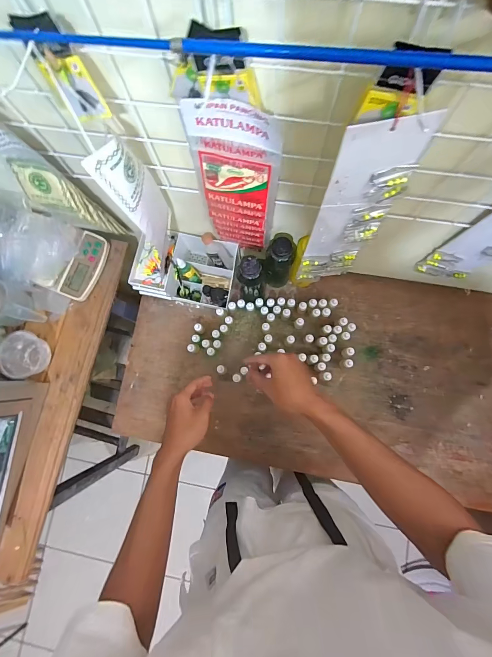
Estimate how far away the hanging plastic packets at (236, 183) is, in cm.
49.9
